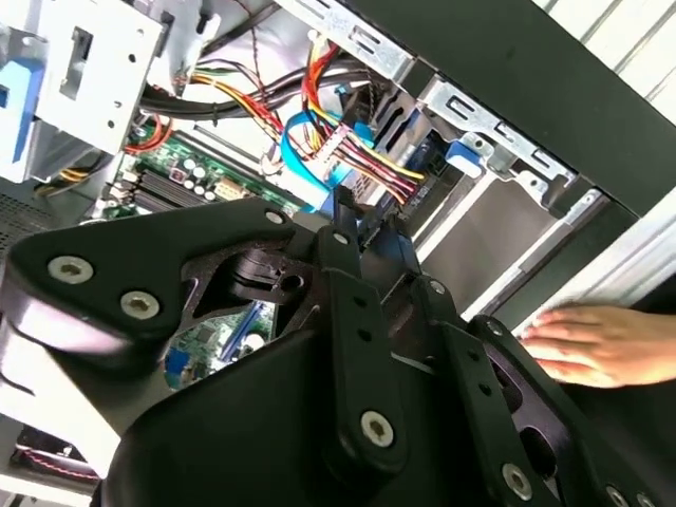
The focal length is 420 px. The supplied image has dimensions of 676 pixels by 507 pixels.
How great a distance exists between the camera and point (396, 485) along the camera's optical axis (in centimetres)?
6.5

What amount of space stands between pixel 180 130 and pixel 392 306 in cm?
27.1

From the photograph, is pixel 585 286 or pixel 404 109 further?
pixel 585 286

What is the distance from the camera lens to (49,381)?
0.219 feet

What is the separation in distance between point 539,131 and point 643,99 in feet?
0.134

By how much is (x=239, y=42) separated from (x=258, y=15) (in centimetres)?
2.4

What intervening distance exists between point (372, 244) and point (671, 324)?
1.370 ft

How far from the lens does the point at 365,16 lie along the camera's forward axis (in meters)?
0.147

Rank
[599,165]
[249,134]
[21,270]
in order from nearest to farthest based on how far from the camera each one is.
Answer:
[21,270]
[599,165]
[249,134]

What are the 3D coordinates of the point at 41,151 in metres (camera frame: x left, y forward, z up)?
(0.138, 0.193, 0.047)

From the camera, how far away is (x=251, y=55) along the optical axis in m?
0.303

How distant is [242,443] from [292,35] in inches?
11.75

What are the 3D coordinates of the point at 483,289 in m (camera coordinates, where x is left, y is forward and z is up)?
(-0.079, 0.226, -0.021)

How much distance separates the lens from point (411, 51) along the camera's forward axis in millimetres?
156

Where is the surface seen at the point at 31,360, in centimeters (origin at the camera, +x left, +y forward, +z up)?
(4.9, 6.7, -1.8)

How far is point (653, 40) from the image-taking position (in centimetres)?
31.3

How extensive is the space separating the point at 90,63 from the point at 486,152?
6.67 inches

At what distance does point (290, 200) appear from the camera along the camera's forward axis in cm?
36.1

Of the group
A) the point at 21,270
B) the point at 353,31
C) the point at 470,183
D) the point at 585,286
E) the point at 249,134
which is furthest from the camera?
the point at 585,286

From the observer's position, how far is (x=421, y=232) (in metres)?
0.221

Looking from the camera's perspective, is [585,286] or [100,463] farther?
[585,286]

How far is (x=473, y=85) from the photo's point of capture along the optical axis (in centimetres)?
16.0

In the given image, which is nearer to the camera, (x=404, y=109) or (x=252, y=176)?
(x=404, y=109)
